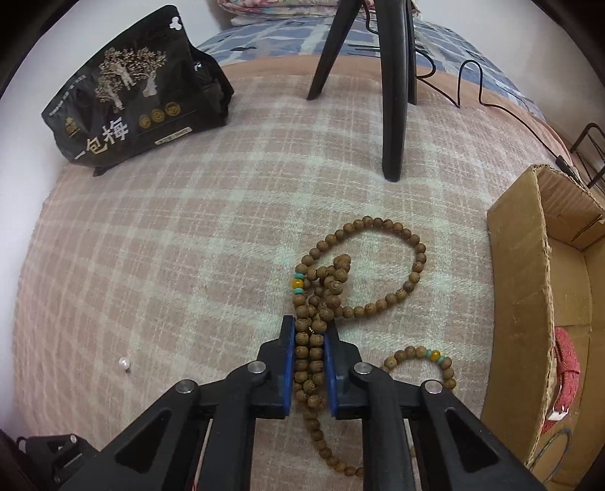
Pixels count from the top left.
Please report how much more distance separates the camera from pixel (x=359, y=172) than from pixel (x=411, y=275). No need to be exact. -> 33 mm
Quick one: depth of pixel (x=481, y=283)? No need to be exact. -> 117 mm
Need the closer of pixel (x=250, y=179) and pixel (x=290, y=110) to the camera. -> Pixel (x=250, y=179)
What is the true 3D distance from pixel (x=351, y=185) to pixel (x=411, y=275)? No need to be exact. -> 73 mm
